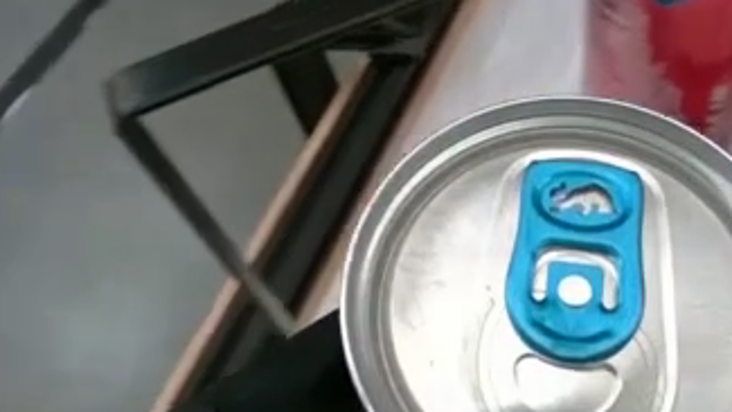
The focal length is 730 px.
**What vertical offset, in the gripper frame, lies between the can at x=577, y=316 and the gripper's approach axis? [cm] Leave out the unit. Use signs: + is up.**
1.6

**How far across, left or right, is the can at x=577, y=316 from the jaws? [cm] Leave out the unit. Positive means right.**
0.2

